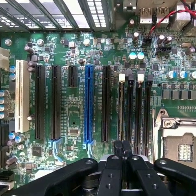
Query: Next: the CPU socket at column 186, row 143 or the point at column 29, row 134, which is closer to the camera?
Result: CPU socket at column 186, row 143
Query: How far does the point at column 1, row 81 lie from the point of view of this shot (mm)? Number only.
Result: 211
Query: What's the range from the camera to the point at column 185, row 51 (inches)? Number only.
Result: 7.2
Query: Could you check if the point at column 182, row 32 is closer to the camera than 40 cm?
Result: yes
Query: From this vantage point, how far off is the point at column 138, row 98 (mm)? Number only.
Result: 185
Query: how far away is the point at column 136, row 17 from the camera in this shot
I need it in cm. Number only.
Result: 18.5
